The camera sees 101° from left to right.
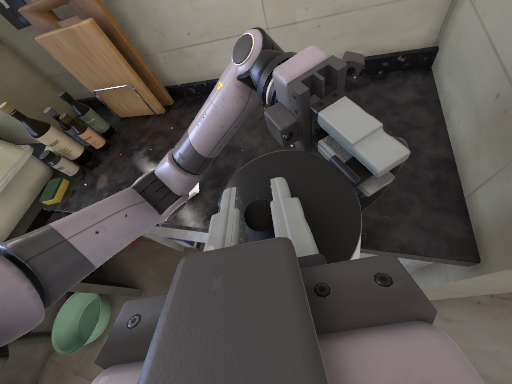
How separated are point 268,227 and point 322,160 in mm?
74

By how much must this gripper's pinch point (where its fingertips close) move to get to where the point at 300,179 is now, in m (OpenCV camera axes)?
(0.034, -0.015, 0.011)

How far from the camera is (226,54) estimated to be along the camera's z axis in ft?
2.32

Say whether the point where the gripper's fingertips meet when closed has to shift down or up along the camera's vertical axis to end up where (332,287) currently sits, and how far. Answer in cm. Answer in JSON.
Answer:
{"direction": "down", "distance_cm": 2.4}

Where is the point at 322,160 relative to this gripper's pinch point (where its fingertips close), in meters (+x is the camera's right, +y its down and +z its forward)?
(0.053, -0.031, 0.015)

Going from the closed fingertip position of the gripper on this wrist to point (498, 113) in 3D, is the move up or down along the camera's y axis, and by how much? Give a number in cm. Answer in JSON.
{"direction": "up", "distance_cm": 13.4}

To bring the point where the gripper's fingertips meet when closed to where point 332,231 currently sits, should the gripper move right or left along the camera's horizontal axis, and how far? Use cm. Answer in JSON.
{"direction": "right", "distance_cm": 5.3}

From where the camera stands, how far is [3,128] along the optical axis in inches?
39.19

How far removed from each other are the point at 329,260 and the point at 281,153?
0.10 metres

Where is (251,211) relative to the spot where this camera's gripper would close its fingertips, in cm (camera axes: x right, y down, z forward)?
(-0.4, 0.9, -0.8)

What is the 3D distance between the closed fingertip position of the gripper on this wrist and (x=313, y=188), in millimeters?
44

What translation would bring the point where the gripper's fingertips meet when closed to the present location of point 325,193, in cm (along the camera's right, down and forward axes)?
(5.1, -0.4, 0.1)

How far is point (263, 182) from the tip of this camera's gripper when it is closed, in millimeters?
24

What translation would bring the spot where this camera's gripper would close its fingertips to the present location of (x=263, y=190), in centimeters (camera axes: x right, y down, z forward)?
(0.5, -0.6, 1.6)

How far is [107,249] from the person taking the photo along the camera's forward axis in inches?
10.88

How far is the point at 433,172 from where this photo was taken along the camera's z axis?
46.4 centimetres

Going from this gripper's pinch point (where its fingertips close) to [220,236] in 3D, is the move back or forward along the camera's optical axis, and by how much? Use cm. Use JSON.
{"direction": "back", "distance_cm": 5.0}

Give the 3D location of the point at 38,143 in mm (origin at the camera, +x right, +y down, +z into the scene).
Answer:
(-1090, -243, 1059)

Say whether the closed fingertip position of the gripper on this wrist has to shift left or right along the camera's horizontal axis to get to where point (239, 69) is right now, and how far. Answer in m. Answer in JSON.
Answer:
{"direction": "left", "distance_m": 0.022}

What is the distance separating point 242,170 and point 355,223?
10.3 cm
